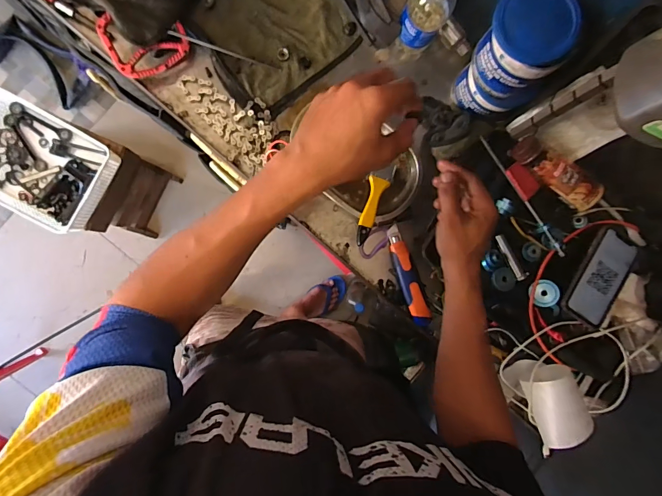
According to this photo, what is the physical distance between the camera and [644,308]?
1.870ft

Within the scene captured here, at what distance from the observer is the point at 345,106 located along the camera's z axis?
0.323m

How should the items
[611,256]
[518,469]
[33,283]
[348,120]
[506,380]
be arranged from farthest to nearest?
[33,283]
[506,380]
[611,256]
[518,469]
[348,120]

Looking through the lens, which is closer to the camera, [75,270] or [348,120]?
[348,120]

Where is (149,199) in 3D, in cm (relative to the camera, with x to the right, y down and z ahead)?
(-63.9, -17.1, 130.2)

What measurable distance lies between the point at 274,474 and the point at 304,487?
20 millimetres

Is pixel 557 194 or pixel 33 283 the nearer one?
pixel 557 194

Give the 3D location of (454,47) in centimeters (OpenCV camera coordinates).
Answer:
(20.6, -33.5, 62.0)

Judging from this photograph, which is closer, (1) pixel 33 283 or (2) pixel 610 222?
(2) pixel 610 222

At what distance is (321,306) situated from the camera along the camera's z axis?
1409 mm

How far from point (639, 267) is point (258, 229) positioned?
60.5 centimetres

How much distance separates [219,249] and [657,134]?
31.9 cm

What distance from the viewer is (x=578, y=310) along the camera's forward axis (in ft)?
1.891

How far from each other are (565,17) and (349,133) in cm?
34.9

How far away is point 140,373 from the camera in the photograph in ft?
0.891

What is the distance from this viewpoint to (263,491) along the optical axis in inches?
8.32

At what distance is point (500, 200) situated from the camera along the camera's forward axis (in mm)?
589

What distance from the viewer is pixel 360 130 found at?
321 mm

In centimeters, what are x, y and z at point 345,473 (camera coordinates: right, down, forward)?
(1.0, 15.0, 24.7)

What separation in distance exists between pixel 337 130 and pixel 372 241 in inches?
12.70

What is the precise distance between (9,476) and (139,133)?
150.2 cm

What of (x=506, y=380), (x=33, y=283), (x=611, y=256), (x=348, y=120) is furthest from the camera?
(x=33, y=283)

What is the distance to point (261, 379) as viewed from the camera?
0.356 meters
